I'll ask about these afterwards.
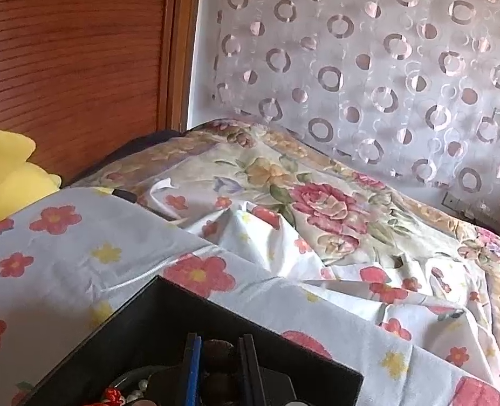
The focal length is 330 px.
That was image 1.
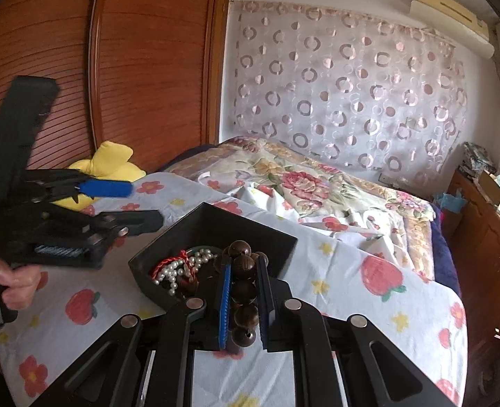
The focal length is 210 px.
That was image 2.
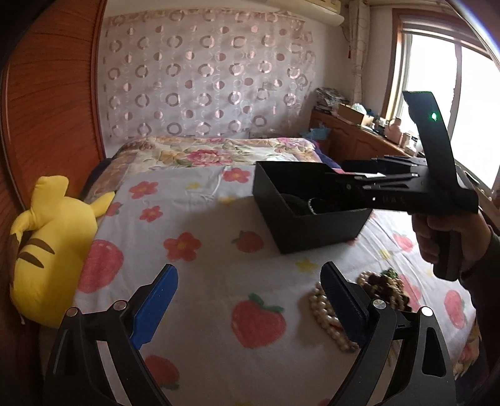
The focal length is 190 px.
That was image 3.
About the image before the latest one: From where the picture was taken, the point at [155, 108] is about 0.881 m away.
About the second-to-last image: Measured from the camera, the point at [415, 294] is 0.219 m away.
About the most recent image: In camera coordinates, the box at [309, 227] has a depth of 0.194 m.
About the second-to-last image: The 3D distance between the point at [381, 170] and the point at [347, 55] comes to 1.076 m.
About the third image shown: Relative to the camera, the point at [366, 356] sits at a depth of 0.040 m.
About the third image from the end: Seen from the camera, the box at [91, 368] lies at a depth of 0.138 m.
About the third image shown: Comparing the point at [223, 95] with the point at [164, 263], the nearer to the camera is the point at [164, 263].
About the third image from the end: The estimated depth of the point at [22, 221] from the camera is 0.292 m.
